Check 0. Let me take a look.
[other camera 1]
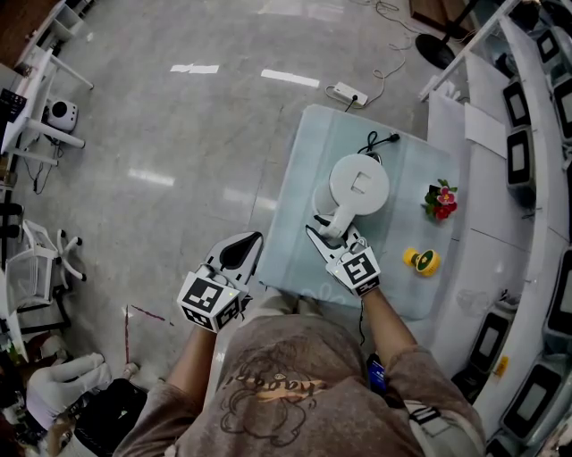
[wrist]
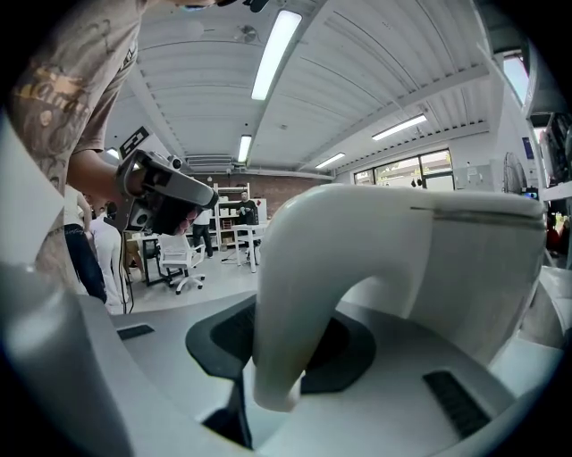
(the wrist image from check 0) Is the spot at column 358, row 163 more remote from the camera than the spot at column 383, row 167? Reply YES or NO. YES.
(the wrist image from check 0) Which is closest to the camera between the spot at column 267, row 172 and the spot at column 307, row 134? The spot at column 307, row 134.
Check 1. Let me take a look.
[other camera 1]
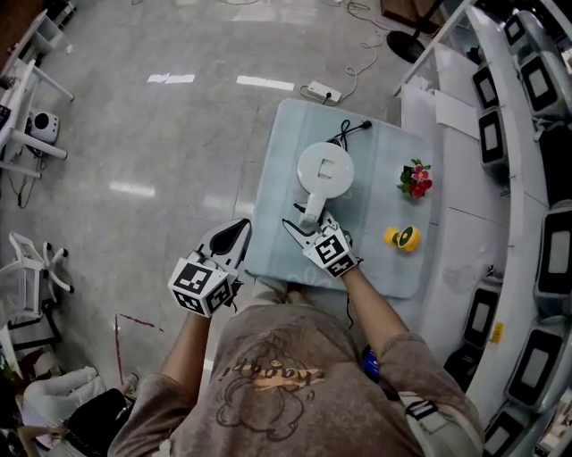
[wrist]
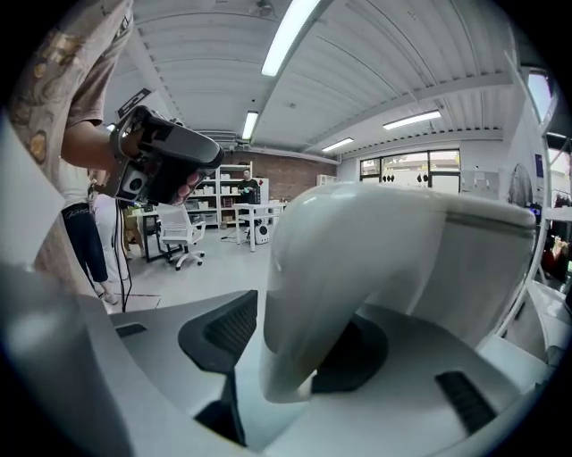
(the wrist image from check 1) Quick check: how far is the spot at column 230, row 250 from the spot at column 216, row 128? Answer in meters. Approximately 3.39 meters.
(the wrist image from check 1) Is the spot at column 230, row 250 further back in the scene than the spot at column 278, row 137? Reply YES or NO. NO.
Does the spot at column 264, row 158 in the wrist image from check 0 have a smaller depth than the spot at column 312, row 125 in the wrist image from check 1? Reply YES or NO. NO.
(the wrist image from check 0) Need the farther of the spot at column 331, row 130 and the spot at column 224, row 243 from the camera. The spot at column 224, row 243.
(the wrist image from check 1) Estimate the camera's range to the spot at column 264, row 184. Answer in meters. Approximately 4.29 meters.
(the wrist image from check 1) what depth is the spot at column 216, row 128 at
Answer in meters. Approximately 3.02 meters.
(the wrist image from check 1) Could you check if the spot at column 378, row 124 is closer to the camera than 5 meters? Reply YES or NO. YES.
